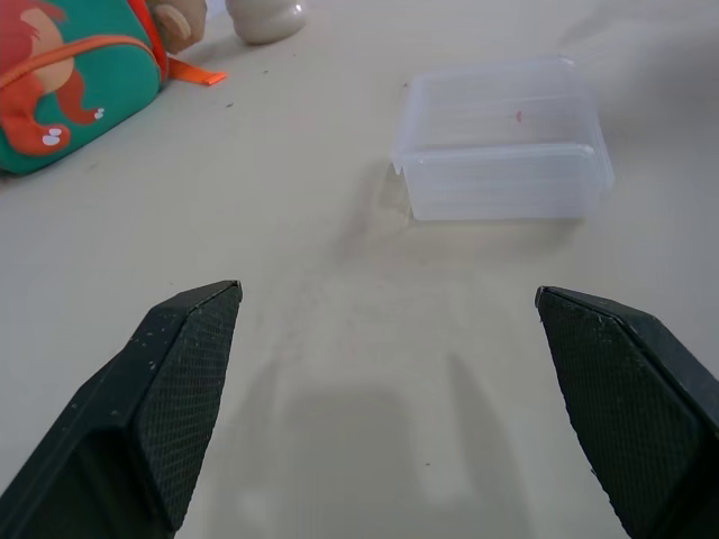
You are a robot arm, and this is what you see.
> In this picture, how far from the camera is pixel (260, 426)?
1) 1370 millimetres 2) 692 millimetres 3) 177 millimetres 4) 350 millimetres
3
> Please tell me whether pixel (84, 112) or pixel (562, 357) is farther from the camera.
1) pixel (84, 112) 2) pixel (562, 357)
1
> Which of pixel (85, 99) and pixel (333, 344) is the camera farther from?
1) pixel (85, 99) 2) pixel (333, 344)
1
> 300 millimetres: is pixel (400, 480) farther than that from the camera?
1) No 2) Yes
1
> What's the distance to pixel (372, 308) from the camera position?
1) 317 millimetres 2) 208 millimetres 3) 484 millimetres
2
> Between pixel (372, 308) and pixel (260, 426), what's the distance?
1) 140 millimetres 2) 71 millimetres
2
